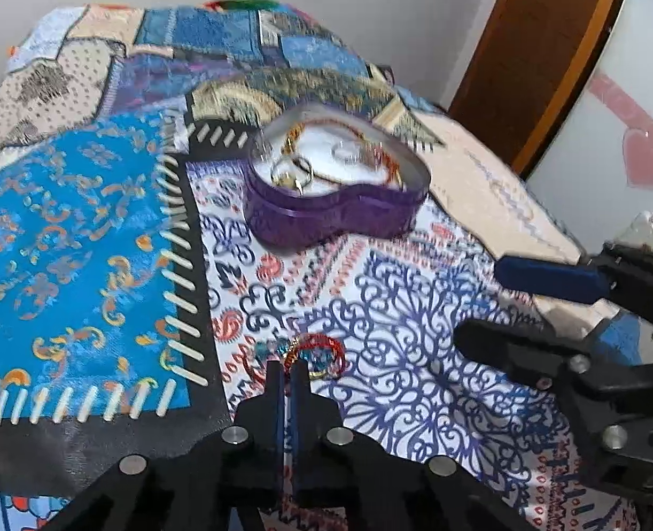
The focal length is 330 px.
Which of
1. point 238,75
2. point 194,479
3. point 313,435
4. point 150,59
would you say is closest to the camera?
point 194,479

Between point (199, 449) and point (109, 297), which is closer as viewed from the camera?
point (199, 449)

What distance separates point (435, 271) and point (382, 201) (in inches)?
1.84

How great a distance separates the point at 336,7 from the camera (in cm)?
125.8

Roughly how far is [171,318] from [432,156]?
250mm

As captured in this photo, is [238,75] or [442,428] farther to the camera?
[238,75]

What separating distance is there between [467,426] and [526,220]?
0.217 metres

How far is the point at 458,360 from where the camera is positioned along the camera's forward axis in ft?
0.449

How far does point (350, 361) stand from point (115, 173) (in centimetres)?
18.8

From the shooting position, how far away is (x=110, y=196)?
16.7cm

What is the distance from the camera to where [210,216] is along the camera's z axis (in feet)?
0.504

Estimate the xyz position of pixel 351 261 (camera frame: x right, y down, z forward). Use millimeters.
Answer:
(13, -2, 165)

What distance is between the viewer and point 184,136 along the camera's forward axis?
183 mm

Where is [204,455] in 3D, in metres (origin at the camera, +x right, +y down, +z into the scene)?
(-0.028, 0.045, 0.064)

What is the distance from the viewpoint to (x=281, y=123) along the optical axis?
0.180 metres

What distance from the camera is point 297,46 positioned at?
59.9cm

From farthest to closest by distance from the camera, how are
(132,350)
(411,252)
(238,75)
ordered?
(238,75) → (411,252) → (132,350)

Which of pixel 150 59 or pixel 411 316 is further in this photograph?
pixel 150 59

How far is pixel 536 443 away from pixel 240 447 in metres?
0.131

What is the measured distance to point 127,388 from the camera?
0.097 metres

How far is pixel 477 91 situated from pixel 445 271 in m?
2.158

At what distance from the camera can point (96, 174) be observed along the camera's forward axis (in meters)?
0.175

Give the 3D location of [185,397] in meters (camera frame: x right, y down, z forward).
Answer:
(-0.052, 0.049, 0.108)
